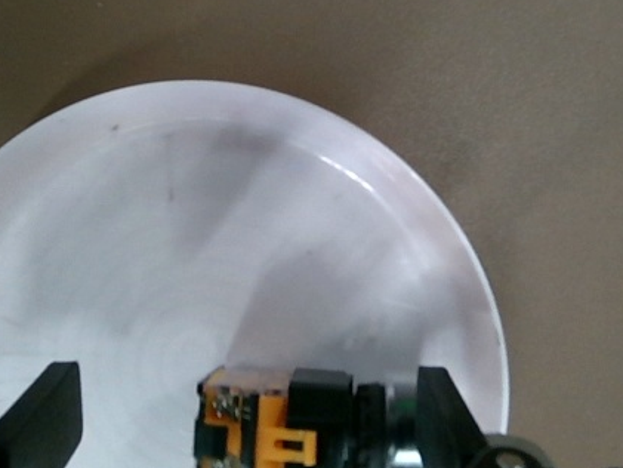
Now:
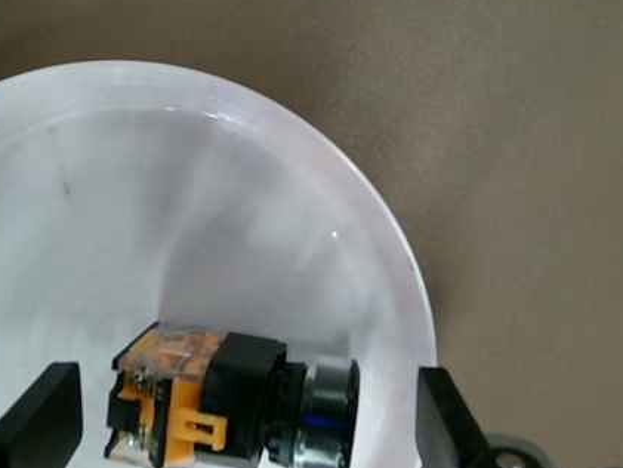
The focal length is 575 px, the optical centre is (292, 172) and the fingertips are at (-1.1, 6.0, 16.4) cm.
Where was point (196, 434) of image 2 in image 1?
[285, 453]
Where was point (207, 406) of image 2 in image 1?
[295, 422]
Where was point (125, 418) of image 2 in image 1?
[212, 446]
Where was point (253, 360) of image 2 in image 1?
[330, 379]
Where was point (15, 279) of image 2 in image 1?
[105, 271]
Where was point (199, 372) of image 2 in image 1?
[283, 388]
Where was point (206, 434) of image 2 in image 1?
[296, 452]
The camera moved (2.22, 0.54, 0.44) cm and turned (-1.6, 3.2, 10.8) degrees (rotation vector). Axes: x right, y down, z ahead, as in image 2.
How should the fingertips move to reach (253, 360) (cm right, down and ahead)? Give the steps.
Same point in image 1: (330, 379)
Lens distortion: small
With the camera's turn undone = (330, 379) rotated by (1.6, -3.2, -10.8) degrees = (334, 353)
Parallax in x = 334 − 253 = 81 px
Pixels from centre = 334 − 292 = 42 px
Depth = (focal length × move right − pixels from centre × move ahead) ÷ parallax = (575 × 2.22 − 42 × 0.44) ÷ 81 = (1276.5 − 18.48) ÷ 81 = 1258.02 ÷ 81 = 15.5 cm
Right of the camera = (x − centre x) × depth ÷ focal length = (253 − 292) × 15.5 ÷ 575 = -1.1 cm
Down from the camera = (y − centre y) × depth ÷ focal length = (360 − 172) × 15.5 ÷ 575 = 5.1 cm
From the fingertips = (right, down, depth) − fingertips = (-1.1, 5.1, 15.5) − (-1.1, 6.0, 16.4) = (0.0, -0.9, -0.9) cm
Between the fingers? yes
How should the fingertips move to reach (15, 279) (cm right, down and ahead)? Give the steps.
Same point in image 1: (105, 271)
Lens distortion: small
With the camera's turn undone = (105, 271) rotated by (1.6, -3.2, -10.8) degrees = (91, 293)
Parallax in x = 91 − 15 = 76 px
Pixels from centre = 91 − 292 = -201 px
Depth = (focal length × move right − pixels from centre × move ahead) ÷ parallax = (575 × 2.22 − (-201) × 0.44) ÷ 76 = (1276.5 − (-88.44)) ÷ 76 = 1364.94 ÷ 76 = 18.0 cm
Right of the camera = (x − centre x) × depth ÷ focal length = (15 − 292) × 18.0 ÷ 575 = -8.7 cm
Down from the camera = (y − centre y) × depth ÷ focal length = (279 − 172) × 18.0 ÷ 575 = 3.3 cm
From the fingertips = (right, down, depth) − fingertips = (-8.7, 3.3, 18.0) − (-1.1, 6.0, 16.4) = (-7.6, -2.7, 1.6) cm
Between the fingers? no
